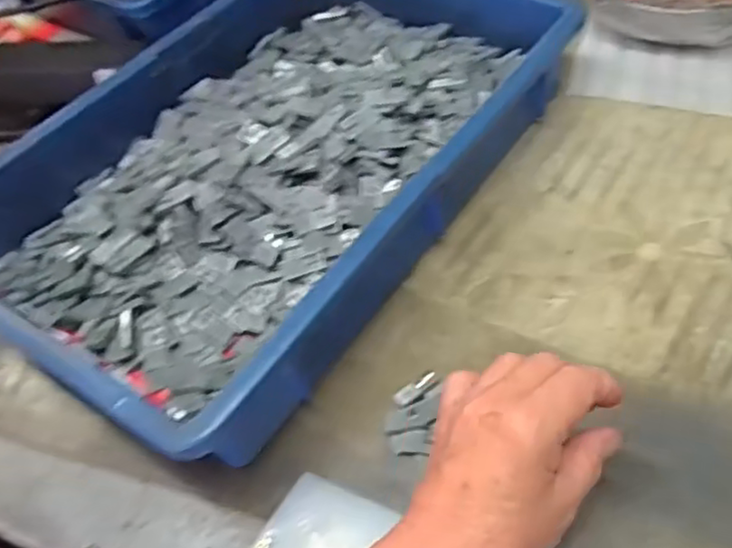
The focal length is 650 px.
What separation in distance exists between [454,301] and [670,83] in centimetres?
28.8

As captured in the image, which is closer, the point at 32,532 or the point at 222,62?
the point at 32,532

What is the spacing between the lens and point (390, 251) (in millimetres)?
423

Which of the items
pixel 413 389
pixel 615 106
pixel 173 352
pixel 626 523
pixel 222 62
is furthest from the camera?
pixel 222 62

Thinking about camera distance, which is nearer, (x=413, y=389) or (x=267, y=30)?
(x=413, y=389)

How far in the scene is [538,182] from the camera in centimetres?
50.9

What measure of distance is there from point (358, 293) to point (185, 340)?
0.417ft

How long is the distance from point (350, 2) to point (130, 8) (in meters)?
0.198

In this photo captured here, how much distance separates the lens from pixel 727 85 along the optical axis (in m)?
0.515

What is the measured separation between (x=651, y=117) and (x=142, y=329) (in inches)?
16.66

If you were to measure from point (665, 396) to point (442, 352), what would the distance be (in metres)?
0.146

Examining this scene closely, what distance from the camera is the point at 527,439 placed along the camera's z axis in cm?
25.5

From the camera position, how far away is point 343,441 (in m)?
0.414

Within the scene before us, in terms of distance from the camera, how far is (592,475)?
0.279 metres

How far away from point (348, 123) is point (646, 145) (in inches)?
9.55

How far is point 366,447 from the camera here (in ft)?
1.345

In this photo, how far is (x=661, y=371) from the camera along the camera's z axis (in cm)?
38.3

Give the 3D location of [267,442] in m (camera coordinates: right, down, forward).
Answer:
(-0.057, 0.104, 0.425)

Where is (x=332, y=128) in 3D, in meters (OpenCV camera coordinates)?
(-0.020, -0.104, 0.479)

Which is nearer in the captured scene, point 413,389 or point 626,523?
point 626,523

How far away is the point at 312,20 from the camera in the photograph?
2.204ft

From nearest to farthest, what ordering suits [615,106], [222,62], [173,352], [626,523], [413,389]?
[626,523] → [413,389] → [173,352] → [615,106] → [222,62]

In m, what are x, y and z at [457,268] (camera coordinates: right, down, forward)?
(0.070, -0.004, 0.477)
